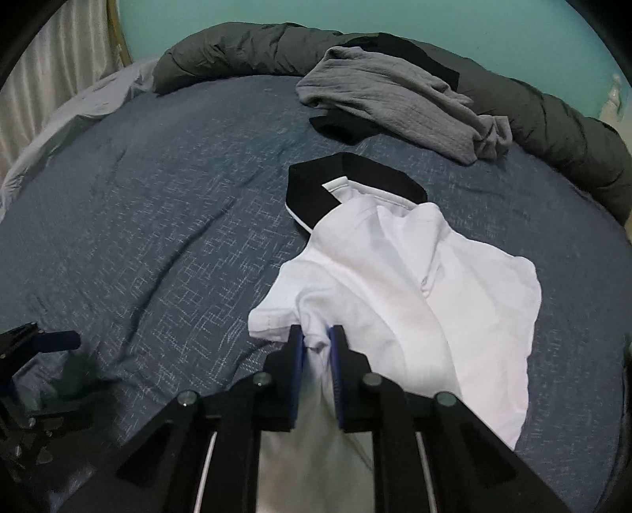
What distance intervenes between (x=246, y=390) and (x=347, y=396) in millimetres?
32

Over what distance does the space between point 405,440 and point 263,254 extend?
0.176m

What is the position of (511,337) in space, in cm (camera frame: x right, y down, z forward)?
(15.4, 5.3, 13.9)

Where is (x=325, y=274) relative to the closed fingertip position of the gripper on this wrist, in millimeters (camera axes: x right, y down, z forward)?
(5, -34, 17)

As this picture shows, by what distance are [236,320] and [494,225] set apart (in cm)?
30.1

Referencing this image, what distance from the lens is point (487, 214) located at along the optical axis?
0.247 metres

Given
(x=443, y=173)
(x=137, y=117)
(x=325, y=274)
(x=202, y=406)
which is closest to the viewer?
(x=202, y=406)

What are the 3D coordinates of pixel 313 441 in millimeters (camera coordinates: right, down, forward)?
(-1, 88, 102)

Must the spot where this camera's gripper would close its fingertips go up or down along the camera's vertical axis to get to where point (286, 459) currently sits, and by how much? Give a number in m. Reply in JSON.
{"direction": "down", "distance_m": 0.062}

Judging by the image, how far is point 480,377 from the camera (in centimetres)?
12.5

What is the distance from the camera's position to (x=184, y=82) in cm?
56.5

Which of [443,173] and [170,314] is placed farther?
[443,173]

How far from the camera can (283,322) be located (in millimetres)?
137

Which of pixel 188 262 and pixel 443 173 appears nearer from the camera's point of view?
pixel 188 262

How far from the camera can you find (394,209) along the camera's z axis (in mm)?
191

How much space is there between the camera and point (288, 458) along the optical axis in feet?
0.320

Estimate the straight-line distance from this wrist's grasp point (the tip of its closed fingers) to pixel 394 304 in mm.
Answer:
48

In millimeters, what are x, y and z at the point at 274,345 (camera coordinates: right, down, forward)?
(-27, 50, 153)

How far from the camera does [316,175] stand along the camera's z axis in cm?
20.0

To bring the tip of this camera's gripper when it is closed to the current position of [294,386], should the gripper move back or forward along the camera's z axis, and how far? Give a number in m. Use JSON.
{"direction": "back", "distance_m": 0.055}

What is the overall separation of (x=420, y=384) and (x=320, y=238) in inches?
4.33

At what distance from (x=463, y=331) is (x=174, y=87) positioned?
3.333 feet

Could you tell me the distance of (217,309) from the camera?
0.564 feet

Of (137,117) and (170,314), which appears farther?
(137,117)

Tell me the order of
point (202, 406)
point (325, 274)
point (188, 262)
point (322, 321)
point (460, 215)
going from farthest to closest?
point (460, 215) > point (188, 262) > point (325, 274) > point (322, 321) > point (202, 406)

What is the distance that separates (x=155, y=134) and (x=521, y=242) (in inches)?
26.06

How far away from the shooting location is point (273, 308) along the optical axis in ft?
0.468
